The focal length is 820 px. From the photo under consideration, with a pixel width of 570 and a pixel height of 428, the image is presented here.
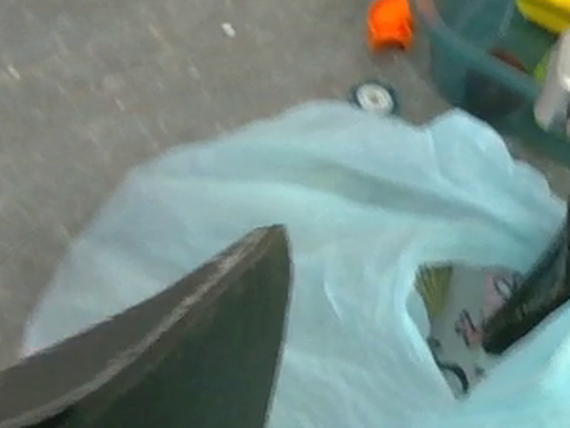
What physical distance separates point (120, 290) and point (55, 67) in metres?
0.264

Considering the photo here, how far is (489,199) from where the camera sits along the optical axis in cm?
40.4

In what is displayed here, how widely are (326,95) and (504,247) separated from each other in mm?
279

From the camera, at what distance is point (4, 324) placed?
529 mm

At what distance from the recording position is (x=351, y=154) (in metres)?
0.433

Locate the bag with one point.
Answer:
[302, 305]

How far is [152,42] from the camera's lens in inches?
26.05

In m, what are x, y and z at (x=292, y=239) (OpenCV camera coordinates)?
(0.006, 0.012, 0.412)

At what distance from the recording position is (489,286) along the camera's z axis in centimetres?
42.7

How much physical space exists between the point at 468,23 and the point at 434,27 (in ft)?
0.460

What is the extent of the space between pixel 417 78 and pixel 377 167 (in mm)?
258

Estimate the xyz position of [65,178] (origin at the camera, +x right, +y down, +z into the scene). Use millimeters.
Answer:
(-139, -25, 588)

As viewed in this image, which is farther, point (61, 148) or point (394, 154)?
point (61, 148)

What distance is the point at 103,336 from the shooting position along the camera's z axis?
0.333 ft

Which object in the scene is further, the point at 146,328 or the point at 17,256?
the point at 17,256

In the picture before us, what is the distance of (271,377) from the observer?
5.43 inches

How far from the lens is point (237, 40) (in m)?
0.671

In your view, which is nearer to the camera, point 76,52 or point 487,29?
point 76,52
